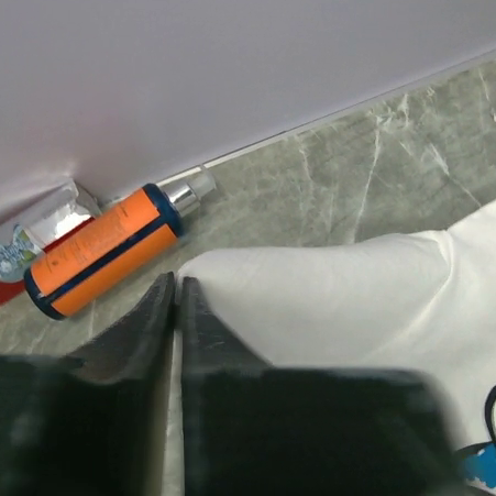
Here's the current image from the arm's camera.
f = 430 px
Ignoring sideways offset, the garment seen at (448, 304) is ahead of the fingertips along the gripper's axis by 2.7 inches.
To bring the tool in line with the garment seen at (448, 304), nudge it right.
